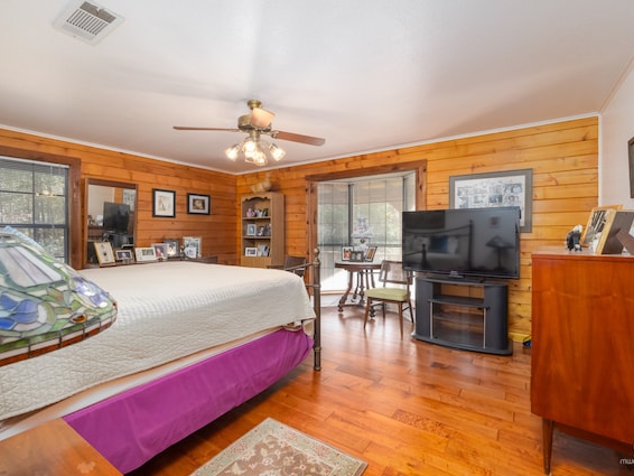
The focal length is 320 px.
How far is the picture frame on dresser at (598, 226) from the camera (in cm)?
186.9
